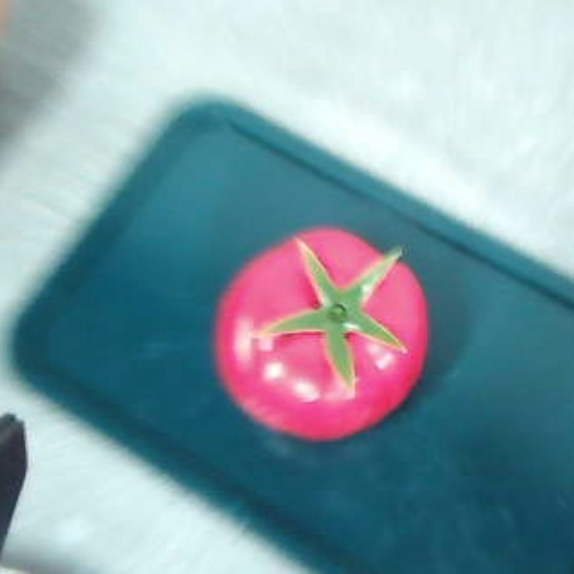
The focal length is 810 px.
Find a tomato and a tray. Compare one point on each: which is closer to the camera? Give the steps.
Tomato: at (321, 341), depth ≈ 29.3 cm
Tray: at (527, 533), depth ≈ 32.6 cm
Depths: 29.3 < 32.6
Closer to the camera: tomato
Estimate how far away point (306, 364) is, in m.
0.291
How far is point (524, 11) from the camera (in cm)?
43.1
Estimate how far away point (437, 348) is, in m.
0.357
